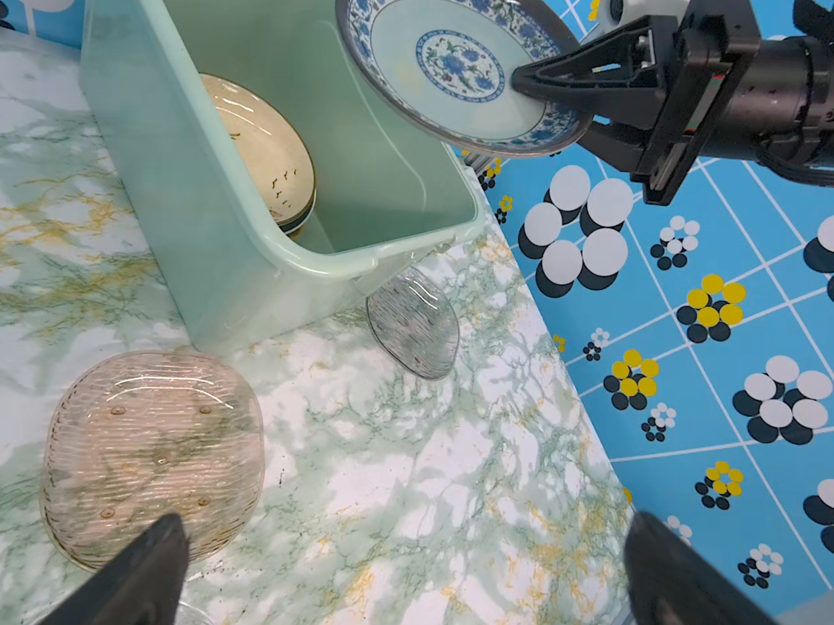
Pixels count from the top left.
The depth of the blue-patterned white plate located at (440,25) is 26.4 cm.
The alignment correction needed for the blue-patterned white plate in the gripper's own frame is 2.5 cm right and 9.4 cm up.
